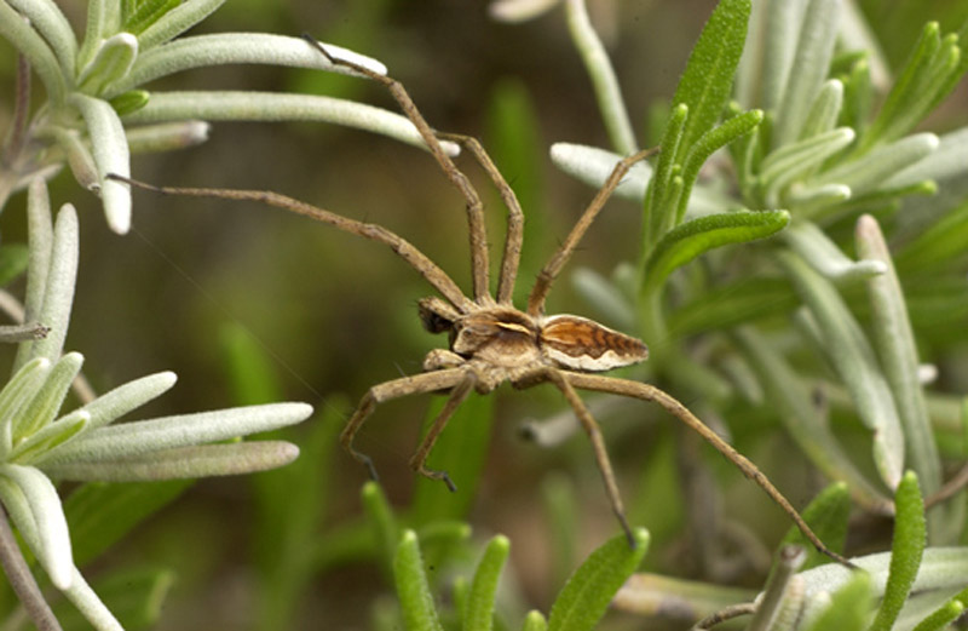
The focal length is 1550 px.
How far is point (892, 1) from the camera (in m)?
0.111
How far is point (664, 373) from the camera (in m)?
0.097
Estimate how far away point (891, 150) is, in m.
0.081
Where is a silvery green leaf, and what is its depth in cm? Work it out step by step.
Pixel: (278, 113)
Edge pixels: (126, 118), (457, 147)
Apparent span = √((457 - 126)² + (147 - 118)²) = 332 px
True span ≈ 1.7 cm
Distance = focal length · true span / apparent span = 1550 · 1.7 / 332 = 7.9 cm
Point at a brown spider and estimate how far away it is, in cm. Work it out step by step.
Pixel: (496, 321)
Edge pixels: (109, 176), (847, 563)
Apparent span = √((847 - 109)² + (563 - 176)²) = 833 px
True span ≈ 4.7 cm
Distance = focal length · true span / apparent span = 1550 · 4.7 / 833 = 8.7 cm
